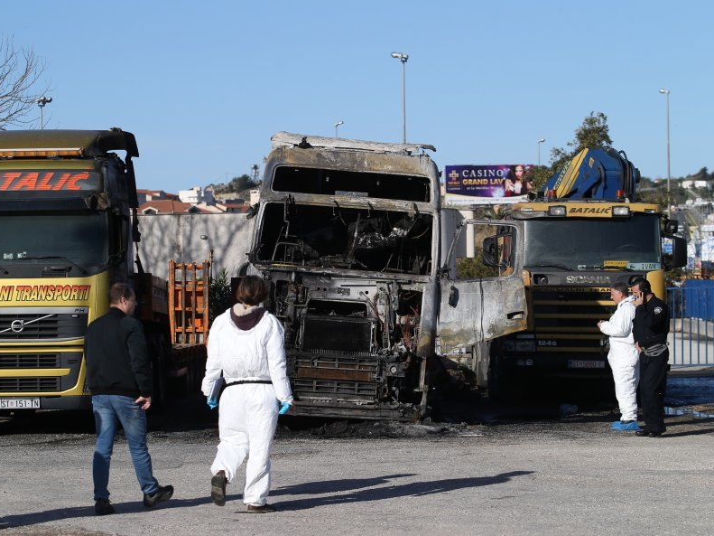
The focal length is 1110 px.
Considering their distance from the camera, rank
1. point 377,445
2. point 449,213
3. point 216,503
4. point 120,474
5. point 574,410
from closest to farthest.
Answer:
point 216,503, point 120,474, point 377,445, point 574,410, point 449,213

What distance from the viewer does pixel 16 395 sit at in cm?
1317

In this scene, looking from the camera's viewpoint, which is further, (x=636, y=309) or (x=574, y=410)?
(x=574, y=410)

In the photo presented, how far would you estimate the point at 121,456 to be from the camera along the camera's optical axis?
11671mm

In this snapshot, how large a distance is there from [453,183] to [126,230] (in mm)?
62461

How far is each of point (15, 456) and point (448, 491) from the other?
4970mm

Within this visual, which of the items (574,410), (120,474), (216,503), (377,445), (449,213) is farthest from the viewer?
(449,213)

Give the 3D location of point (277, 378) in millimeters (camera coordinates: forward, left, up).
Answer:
(8093, 578, -801)

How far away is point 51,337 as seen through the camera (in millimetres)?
13207

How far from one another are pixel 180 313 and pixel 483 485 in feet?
37.6

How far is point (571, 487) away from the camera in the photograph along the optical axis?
30.6ft

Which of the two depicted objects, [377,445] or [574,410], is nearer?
[377,445]

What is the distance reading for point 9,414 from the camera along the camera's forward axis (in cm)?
1626

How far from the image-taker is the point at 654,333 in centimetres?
1337

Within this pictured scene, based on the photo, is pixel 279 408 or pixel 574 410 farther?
pixel 574 410

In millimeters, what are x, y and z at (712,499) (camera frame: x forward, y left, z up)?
(8735, -2772, -1802)

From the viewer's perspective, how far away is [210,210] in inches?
2961

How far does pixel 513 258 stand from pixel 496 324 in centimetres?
347

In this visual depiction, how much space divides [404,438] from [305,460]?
2.23 m

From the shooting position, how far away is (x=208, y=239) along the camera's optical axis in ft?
144

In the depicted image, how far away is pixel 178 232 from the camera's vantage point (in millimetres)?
44699

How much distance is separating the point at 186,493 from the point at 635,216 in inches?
383

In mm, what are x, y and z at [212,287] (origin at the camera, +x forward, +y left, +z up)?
(30095, 3908, -537)
